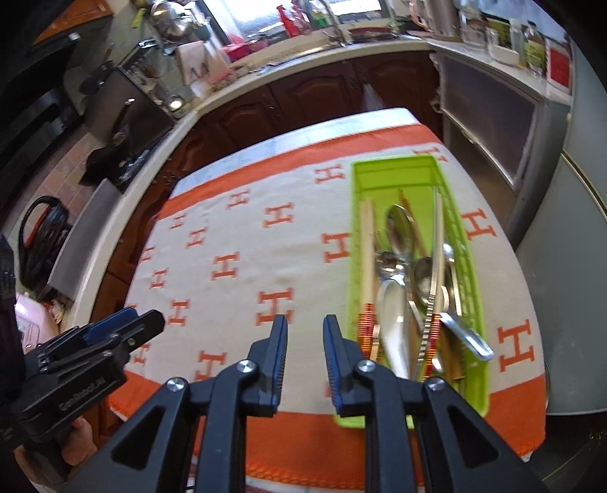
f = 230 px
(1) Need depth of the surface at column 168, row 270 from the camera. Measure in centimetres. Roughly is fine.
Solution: Roughly 38 cm from the viewpoint.
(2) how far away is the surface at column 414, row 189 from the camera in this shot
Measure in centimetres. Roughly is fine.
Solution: Around 28 cm.
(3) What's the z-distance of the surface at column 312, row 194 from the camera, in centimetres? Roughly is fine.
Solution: The camera is 35 cm from the surface at column 312, row 194.
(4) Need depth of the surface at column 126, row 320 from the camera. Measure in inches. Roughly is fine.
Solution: The camera is 5 in from the surface at column 126, row 320.
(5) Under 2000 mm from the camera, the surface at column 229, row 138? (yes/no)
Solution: yes
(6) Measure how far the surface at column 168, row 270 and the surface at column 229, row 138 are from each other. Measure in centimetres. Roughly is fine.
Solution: Roughly 84 cm in a straight line.
